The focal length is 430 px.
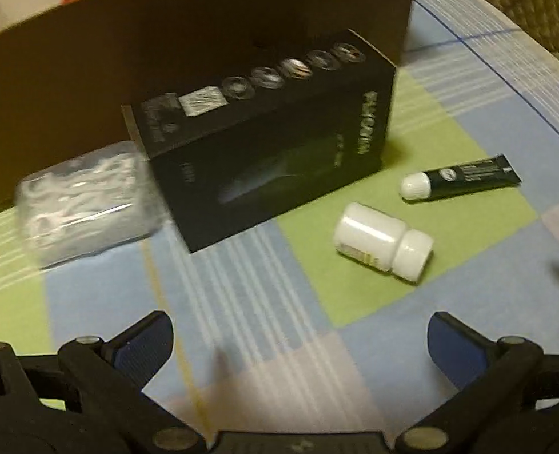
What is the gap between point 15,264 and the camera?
0.770ft

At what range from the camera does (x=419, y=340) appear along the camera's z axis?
0.198m

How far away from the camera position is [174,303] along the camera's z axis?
21.8 centimetres

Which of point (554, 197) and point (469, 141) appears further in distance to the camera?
point (469, 141)

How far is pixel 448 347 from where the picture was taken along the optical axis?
0.384 feet

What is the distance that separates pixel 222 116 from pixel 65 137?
12.4cm

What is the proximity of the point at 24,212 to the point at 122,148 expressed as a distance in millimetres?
73

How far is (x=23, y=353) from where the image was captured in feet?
0.666

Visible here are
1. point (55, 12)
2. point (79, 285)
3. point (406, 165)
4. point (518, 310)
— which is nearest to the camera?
point (55, 12)

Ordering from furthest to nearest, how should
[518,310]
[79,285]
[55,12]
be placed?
[79,285], [518,310], [55,12]

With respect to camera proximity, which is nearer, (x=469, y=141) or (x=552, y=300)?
(x=552, y=300)

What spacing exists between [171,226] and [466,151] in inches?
7.66

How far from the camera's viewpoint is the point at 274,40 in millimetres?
245

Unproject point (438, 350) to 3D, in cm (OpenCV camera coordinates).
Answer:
(5.0, 3.9, 12.4)

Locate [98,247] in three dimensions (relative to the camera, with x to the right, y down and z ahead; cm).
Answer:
(-10.6, 1.2, 23.3)

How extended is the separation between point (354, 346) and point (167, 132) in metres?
0.131

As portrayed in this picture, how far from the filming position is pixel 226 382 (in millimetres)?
193

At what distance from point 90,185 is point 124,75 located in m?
0.067

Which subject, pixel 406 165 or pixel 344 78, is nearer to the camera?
pixel 344 78

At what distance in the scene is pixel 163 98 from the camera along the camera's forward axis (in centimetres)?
18.8

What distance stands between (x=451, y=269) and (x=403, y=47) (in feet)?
0.577

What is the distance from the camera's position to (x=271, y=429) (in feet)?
0.590

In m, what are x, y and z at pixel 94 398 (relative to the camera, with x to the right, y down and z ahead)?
(-0.036, 0.033, 0.072)
